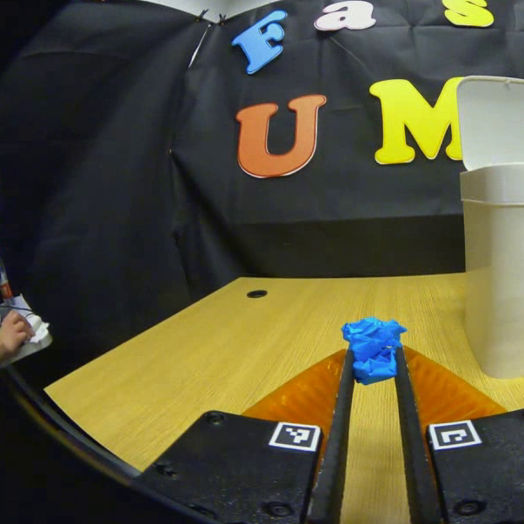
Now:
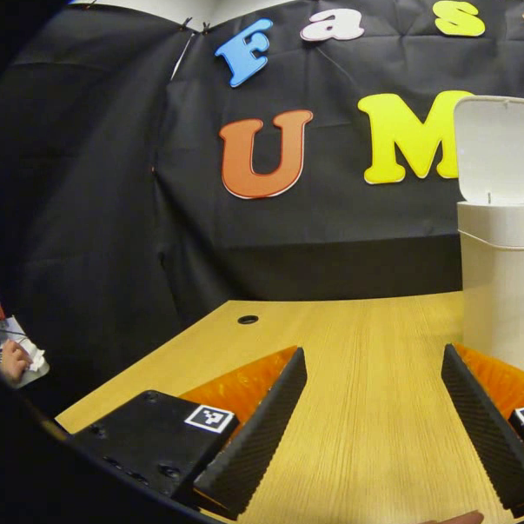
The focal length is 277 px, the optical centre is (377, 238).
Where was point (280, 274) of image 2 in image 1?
[290, 251]
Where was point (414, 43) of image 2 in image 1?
[424, 33]
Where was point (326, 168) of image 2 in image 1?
[338, 149]
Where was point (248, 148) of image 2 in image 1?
[264, 130]
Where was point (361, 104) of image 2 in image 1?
[373, 89]
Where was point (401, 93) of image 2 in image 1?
[411, 79]
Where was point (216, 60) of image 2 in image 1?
[233, 49]
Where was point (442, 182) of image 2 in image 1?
[451, 164]
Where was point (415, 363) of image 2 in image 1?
[417, 335]
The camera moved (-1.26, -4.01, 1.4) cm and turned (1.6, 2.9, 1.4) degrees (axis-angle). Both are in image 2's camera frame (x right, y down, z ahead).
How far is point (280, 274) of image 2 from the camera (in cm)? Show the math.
Match in image 1: (290, 251)
Lens distortion: too large to triangulate
Estimated depth ≈ 70.6 cm
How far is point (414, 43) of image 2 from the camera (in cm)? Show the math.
Match in image 1: (424, 33)
Lens distortion: too large to triangulate
Estimated depth ≈ 65.3 cm
